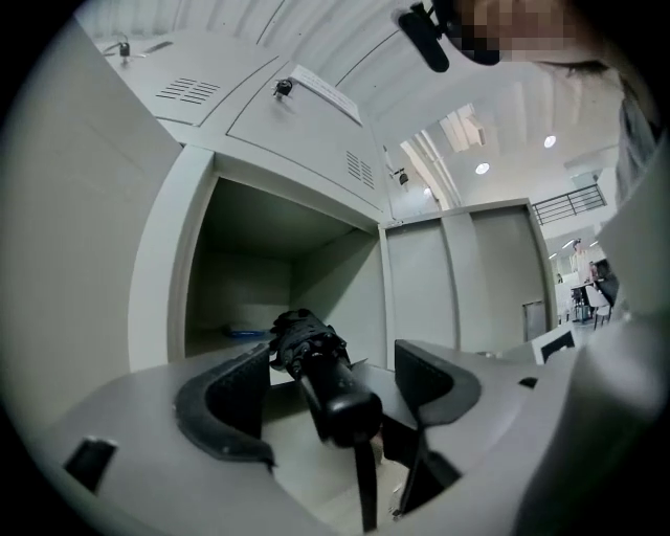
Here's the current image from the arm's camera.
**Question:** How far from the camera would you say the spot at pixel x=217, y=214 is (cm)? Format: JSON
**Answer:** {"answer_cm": 23.7}

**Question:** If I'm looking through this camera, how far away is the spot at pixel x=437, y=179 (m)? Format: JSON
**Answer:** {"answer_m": 4.102}

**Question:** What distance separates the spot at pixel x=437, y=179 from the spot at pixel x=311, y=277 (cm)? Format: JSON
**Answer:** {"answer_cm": 565.4}

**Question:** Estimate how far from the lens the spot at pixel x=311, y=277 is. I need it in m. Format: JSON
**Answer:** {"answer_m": 0.443}

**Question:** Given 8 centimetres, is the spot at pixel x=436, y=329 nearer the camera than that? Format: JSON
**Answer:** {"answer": false}

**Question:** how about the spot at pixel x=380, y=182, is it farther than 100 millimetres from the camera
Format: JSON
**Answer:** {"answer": true}

